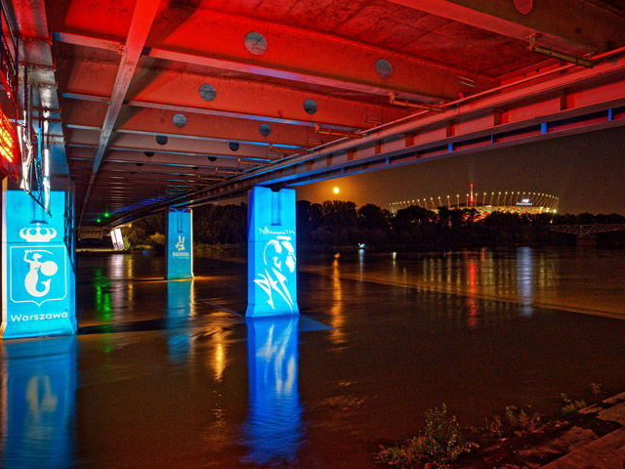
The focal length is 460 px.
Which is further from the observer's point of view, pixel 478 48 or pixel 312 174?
pixel 312 174

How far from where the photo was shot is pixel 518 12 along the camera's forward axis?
5.32 meters

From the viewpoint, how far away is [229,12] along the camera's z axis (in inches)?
255

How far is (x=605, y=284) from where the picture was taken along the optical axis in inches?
989

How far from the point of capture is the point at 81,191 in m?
24.3

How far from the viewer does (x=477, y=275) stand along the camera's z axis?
31.4 meters

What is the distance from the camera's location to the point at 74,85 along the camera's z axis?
25.2ft

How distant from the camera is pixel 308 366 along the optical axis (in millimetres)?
9078

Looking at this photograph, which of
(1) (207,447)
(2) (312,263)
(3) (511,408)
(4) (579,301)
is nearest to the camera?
(1) (207,447)

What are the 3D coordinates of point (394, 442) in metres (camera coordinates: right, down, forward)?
(0.96, 2.46, 5.49)

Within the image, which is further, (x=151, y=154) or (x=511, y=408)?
(x=151, y=154)

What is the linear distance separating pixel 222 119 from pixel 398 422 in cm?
807

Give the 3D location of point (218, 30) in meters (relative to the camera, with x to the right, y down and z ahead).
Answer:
(-1.34, -2.89, 6.51)

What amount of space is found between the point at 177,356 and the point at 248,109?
5.43m

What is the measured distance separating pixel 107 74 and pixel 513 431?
8.22 m

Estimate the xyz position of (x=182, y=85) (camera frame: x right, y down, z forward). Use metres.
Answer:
(-2.43, -2.77, 8.50)

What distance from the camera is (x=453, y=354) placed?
1008 centimetres

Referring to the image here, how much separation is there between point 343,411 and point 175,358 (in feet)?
15.2

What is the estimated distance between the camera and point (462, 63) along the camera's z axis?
821 centimetres

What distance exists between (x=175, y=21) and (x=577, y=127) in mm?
6694

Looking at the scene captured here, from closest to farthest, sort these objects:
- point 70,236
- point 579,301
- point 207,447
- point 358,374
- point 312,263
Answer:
point 207,447
point 358,374
point 70,236
point 579,301
point 312,263

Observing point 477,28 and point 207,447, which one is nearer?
point 207,447

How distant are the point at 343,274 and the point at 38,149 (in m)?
27.1
